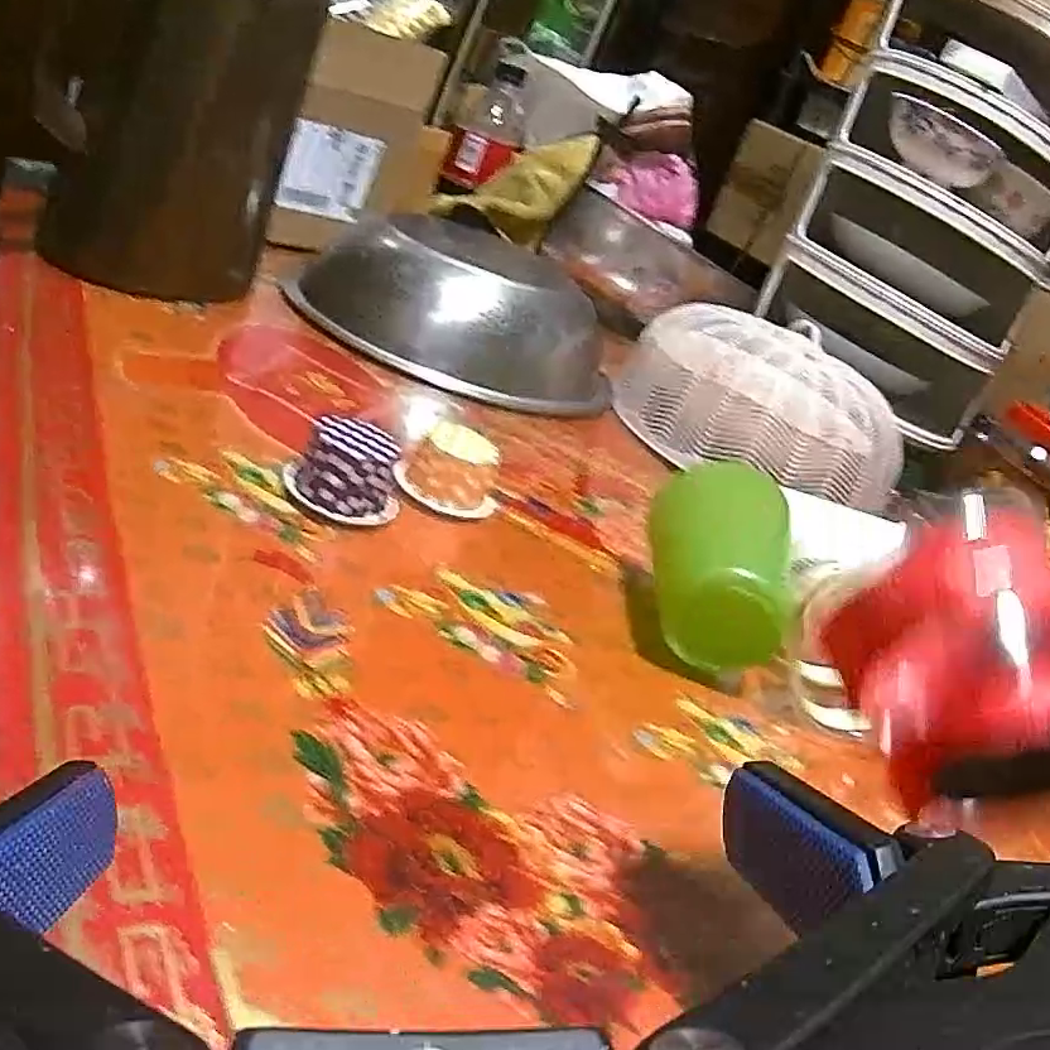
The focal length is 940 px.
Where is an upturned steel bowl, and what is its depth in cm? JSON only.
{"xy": [457, 317], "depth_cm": 60.4}
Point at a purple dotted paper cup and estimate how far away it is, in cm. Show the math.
Pixel: (350, 468)
Edge pixels: (306, 449), (392, 486)
Size in the image = sqrt((392 - 306)^2 + (486 - 449)^2) = 94 px
Physical size: about 4.1 cm
Distance = focal length * physical size / size in the image = 940 * 4.1 / 94 = 41.0 cm
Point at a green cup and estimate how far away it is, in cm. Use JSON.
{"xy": [716, 588], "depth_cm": 37.8}
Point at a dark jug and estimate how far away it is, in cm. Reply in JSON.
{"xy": [179, 90], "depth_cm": 50.6}
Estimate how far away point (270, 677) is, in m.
0.313
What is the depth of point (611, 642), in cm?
40.8
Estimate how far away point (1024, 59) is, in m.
0.597
